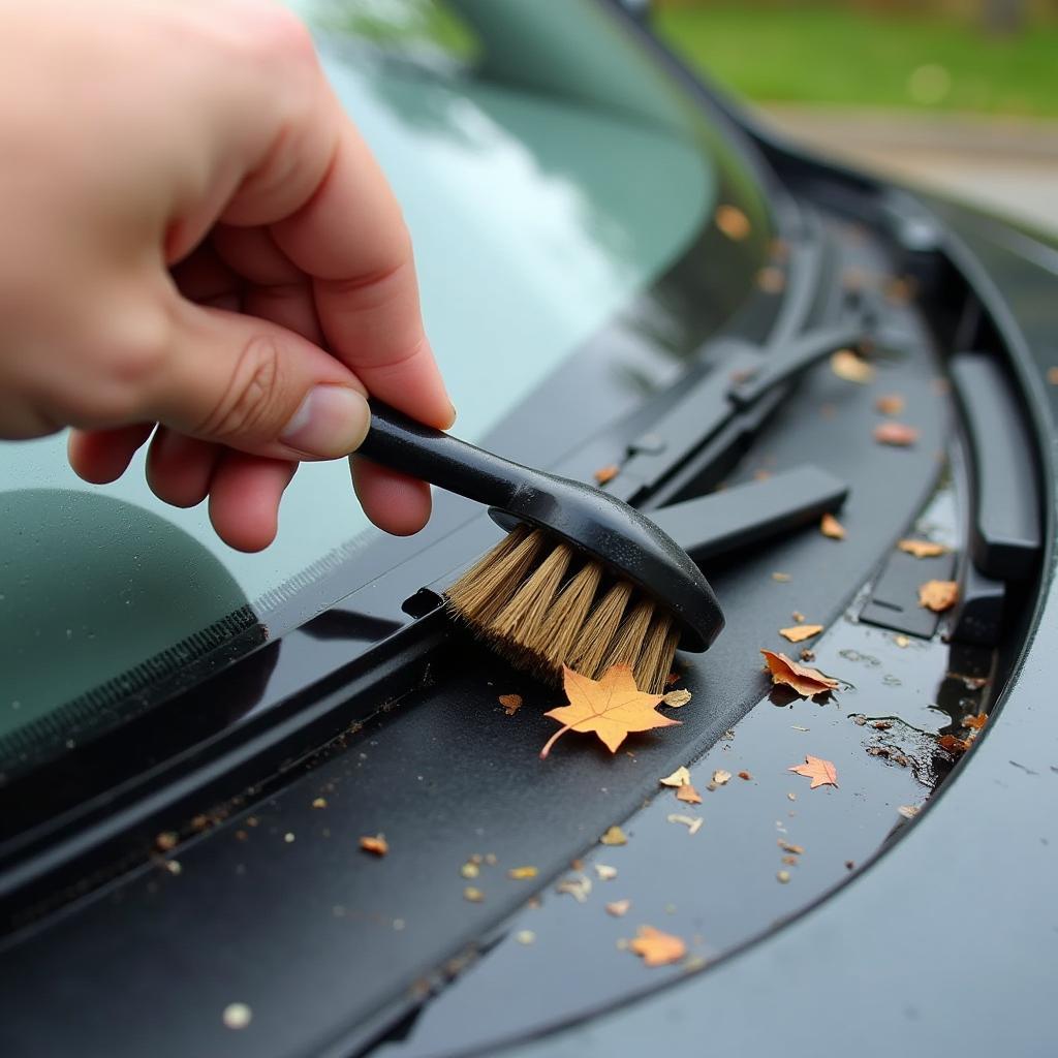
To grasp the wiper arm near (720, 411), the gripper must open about 0.027 m.
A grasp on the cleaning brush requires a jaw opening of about 0.056 m.
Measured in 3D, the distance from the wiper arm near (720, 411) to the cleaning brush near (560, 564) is 0.136 m.
